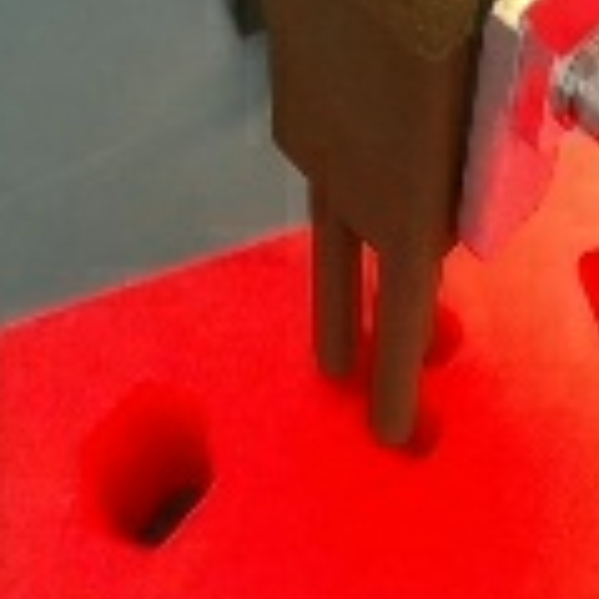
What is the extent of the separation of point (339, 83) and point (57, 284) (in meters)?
0.194

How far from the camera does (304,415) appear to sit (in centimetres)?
20.4

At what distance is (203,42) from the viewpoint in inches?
13.55

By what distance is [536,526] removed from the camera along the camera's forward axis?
184 mm

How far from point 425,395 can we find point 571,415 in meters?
0.037

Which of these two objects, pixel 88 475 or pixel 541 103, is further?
pixel 88 475

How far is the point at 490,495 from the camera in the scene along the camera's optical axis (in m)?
0.189

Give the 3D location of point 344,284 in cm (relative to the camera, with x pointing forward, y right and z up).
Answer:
(17.6, 1.0, 0.3)

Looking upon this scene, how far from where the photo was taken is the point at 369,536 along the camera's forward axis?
188 millimetres

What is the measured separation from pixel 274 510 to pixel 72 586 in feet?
0.160

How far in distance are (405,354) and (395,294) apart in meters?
0.017

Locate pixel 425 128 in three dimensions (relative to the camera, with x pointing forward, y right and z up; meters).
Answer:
(0.117, 0.019, 0.019)

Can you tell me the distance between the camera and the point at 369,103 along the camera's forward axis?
0.402 feet

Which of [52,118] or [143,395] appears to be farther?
[52,118]

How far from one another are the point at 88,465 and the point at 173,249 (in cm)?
10.0

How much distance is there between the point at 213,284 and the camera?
0.225 metres

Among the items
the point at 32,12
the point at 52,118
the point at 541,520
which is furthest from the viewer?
the point at 32,12

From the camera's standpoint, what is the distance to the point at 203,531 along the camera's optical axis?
193mm

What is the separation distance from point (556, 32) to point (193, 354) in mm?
134

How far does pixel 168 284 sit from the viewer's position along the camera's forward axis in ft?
0.744

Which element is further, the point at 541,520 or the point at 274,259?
the point at 274,259

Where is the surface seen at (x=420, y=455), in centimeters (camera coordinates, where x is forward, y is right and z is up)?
(20.1, 3.1, -3.0)

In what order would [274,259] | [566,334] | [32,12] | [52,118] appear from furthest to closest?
1. [32,12]
2. [52,118]
3. [274,259]
4. [566,334]
